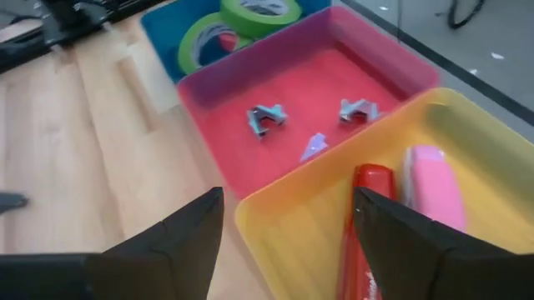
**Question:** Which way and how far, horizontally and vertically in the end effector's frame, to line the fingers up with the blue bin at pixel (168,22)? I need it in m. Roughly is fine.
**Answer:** 0.17 m left; 0.10 m up

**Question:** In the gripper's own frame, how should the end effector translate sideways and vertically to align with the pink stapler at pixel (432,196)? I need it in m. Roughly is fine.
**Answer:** 0.13 m right; 0.06 m down

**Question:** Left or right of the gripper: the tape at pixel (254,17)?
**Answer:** left

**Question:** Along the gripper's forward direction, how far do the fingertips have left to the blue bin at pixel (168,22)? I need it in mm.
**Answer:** 398 mm

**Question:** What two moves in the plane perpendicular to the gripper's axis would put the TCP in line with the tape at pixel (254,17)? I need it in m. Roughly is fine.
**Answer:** 0.03 m left; 0.10 m up

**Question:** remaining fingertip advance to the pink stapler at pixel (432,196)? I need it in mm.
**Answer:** 101 mm

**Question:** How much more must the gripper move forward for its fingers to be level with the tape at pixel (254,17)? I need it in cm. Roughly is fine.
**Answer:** 32 cm

